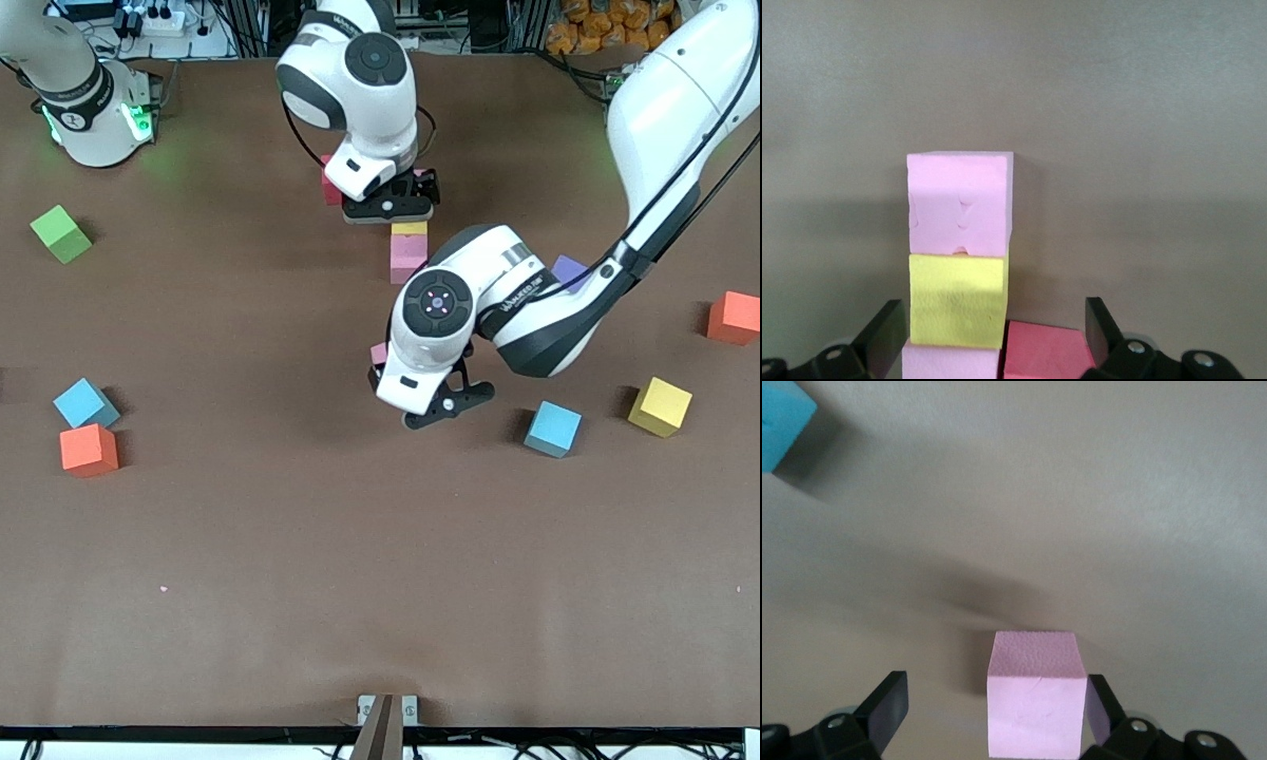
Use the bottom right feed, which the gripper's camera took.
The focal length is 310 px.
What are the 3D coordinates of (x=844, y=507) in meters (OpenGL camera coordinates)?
(-0.121, 0.047, -0.212)

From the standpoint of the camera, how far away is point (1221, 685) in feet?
0.793

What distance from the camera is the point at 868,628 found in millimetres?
240

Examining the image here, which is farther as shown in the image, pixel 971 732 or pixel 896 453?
pixel 971 732

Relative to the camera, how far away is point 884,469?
0.667 ft

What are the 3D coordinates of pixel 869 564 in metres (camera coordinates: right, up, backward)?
(-0.109, 0.007, -0.224)

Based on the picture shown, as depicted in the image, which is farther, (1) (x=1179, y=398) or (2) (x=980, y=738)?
(2) (x=980, y=738)

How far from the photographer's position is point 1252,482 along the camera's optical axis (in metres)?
0.195

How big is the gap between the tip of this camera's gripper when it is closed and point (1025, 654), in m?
0.043

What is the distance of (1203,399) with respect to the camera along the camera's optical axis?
183mm

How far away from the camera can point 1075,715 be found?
0.182 meters

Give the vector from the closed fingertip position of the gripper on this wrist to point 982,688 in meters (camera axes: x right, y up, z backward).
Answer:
(-0.018, -0.033, -0.088)

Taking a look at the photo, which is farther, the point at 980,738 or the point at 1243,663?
the point at 980,738

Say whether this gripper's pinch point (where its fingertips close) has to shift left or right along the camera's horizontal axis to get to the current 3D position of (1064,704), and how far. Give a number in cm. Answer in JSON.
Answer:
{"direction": "right", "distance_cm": 3.8}

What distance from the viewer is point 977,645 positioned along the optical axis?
0.240 meters

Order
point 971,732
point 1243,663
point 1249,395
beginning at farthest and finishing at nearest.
point 971,732 → point 1243,663 → point 1249,395

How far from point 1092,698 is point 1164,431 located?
0.164m

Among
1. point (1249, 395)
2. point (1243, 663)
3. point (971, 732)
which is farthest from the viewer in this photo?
point (971, 732)

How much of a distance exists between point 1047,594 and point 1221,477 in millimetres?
137

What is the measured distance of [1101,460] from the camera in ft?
0.642

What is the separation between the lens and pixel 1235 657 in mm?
234

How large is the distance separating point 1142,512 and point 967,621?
0.148 m

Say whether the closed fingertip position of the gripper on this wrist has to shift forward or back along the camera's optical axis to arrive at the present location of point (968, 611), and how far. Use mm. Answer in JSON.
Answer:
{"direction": "forward", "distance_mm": 68}

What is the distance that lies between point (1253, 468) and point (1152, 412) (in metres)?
0.075

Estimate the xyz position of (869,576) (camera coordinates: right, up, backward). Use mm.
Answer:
(-110, -2, -227)

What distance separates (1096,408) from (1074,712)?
0.606 feet

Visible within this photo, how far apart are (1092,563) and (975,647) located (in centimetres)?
11.1
